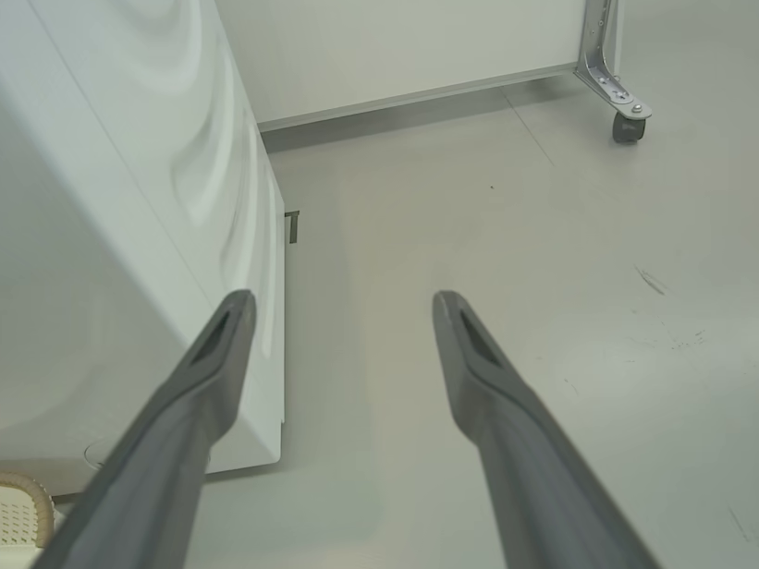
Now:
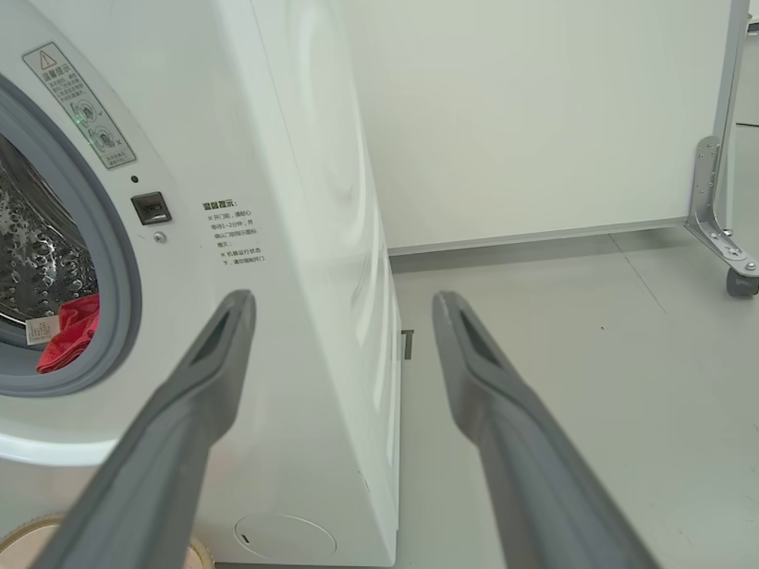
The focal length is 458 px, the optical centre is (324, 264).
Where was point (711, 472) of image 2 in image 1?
[596, 319]
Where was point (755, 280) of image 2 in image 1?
[640, 123]
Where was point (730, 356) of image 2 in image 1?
[615, 202]
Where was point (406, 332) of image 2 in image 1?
[290, 213]
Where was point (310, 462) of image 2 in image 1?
[140, 375]
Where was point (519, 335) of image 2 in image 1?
[409, 204]
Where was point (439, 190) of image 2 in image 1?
[316, 45]
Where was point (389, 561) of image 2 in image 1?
[273, 457]
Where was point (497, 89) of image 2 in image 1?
out of view
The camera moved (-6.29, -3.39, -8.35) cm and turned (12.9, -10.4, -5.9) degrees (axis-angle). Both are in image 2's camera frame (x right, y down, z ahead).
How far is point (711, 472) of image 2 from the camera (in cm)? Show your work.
In image 1: (596, 319)
Lens distortion: too large to triangulate
Depth by eye ≈ 47.7 cm
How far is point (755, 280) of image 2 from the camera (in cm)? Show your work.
In image 1: (640, 123)
Lens distortion: too large to triangulate
Depth by eye ≈ 65.2 cm
